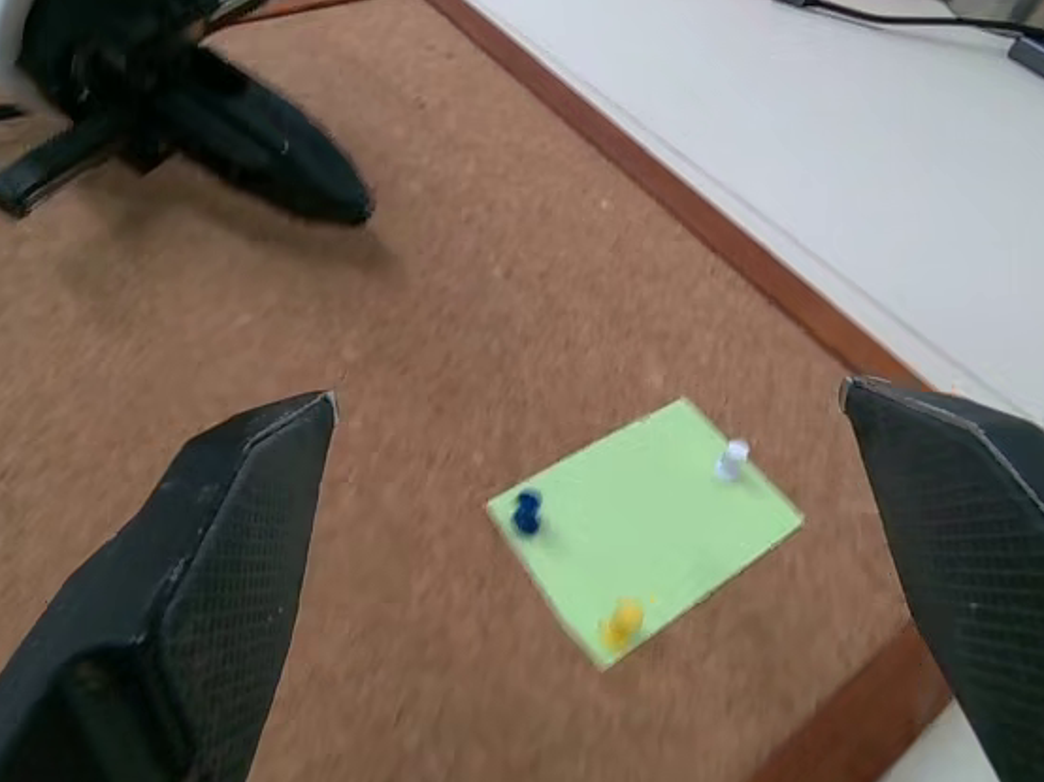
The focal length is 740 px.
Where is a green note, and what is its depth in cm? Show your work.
Pixel: (645, 524)
Edges: (594, 444), (702, 598)
Apparent size = √((702 - 594)² + (598 - 444)²) = 188 px
Real size ≈ 5.1 cm
Depth = focal length × real size / apparent size = 740 × 5.1 / 188 = 20.1 cm
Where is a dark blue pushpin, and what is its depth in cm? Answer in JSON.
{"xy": [526, 521], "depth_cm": 19.2}
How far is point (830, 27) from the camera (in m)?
0.474
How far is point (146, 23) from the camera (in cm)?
22.0
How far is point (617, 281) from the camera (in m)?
0.263
